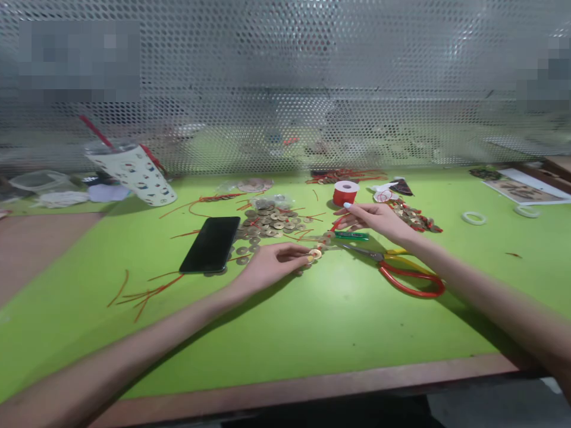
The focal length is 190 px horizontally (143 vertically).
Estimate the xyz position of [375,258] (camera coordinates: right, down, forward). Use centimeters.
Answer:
(16.7, 10.8, 32.5)

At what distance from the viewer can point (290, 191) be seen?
52.9 centimetres

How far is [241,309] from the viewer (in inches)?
10.40

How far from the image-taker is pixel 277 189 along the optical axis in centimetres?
54.2

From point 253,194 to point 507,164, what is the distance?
36.30 inches

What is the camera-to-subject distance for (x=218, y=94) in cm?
92.2

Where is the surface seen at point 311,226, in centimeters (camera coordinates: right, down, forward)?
(6.0, 3.5, 41.6)

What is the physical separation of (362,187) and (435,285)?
0.364 m

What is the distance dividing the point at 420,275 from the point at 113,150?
0.639m

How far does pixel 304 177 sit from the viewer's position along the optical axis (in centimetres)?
58.1

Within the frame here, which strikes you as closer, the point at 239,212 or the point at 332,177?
the point at 239,212

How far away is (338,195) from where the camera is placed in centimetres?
44.9

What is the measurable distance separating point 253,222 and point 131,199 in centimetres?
34.6

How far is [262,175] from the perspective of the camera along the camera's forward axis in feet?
2.003

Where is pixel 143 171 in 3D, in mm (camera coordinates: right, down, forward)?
(-288, -117, 430)

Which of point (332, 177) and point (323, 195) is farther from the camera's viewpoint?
point (332, 177)

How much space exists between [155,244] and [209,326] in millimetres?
253

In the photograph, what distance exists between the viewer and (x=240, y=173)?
628mm

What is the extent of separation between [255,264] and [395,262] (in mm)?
243

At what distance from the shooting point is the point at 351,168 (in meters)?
0.610
